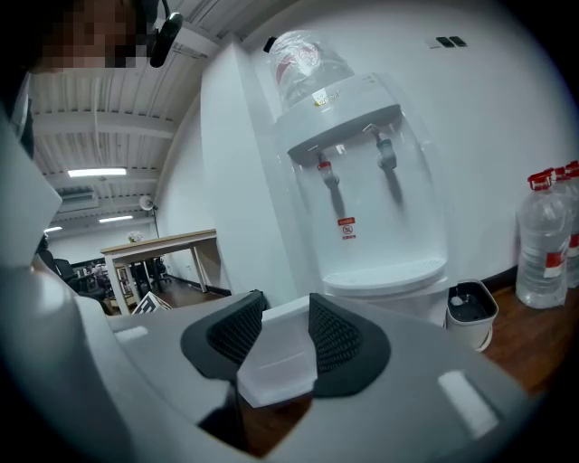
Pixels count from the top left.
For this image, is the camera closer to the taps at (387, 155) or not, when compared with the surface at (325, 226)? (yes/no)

Yes

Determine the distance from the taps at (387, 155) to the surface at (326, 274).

24.3 cm

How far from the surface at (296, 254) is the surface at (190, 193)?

178.9 cm

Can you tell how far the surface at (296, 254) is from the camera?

57.9 cm

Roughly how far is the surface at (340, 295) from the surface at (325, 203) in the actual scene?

18.8 cm

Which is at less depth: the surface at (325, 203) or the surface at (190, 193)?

The surface at (325, 203)

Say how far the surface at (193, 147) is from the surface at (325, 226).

208.6 cm

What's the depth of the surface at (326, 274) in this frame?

26.6 cm

